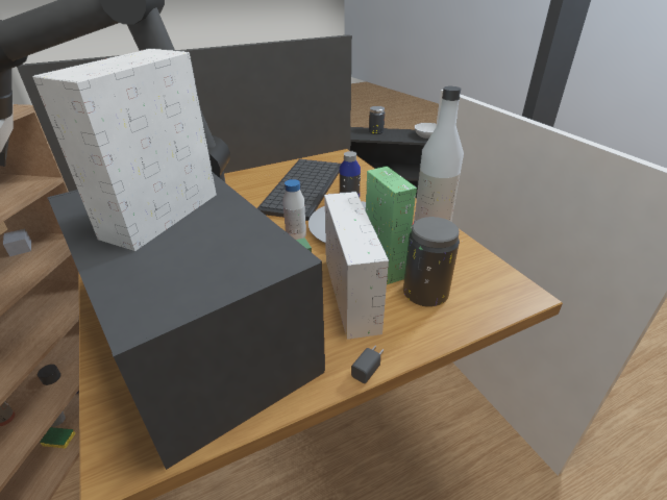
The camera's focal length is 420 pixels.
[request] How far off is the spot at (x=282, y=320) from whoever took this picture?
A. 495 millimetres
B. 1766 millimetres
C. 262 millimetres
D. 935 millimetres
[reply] A
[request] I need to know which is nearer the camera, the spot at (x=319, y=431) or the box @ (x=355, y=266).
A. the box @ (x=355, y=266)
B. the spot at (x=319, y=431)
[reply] A
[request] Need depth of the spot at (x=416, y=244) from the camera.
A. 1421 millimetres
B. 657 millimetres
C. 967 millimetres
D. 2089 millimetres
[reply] B
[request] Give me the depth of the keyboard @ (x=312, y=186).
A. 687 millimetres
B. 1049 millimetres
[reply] B
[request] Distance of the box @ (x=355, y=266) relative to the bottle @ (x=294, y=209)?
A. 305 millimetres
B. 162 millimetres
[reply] A
